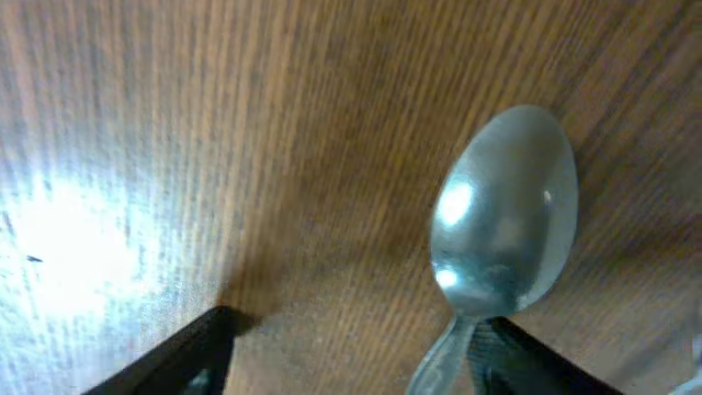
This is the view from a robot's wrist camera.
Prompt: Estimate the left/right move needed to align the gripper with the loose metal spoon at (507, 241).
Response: right: 3.5 centimetres

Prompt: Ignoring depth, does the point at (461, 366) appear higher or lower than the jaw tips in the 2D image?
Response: lower

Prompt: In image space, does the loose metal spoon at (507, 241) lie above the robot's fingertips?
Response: yes

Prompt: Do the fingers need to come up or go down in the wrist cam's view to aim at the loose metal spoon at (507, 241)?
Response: up

